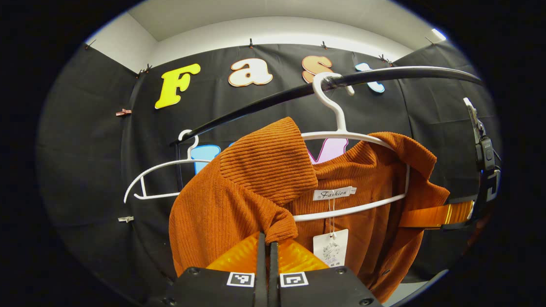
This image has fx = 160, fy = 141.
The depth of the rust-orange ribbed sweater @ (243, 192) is 0.130 metres.
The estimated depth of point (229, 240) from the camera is 0.114 metres.
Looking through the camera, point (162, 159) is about 0.679 metres away.
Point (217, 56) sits 0.771 metres from the camera.
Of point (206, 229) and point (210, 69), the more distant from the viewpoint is point (210, 69).
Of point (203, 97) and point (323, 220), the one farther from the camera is point (203, 97).
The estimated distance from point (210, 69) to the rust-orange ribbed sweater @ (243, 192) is 0.940 metres.
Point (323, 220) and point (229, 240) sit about 0.113 metres from each other.
